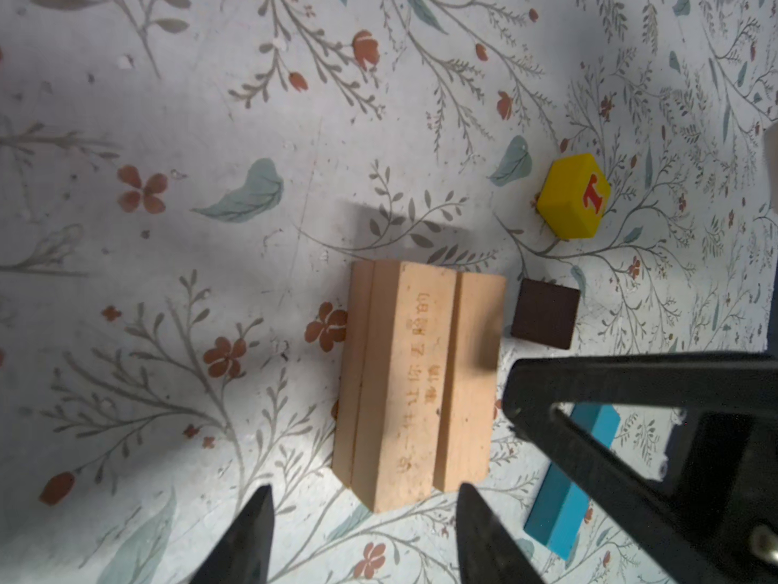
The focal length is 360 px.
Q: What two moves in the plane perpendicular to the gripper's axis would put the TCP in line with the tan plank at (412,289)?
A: right by 1.6 centimetres and up by 4.0 centimetres
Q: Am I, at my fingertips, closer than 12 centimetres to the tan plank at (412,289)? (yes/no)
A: yes
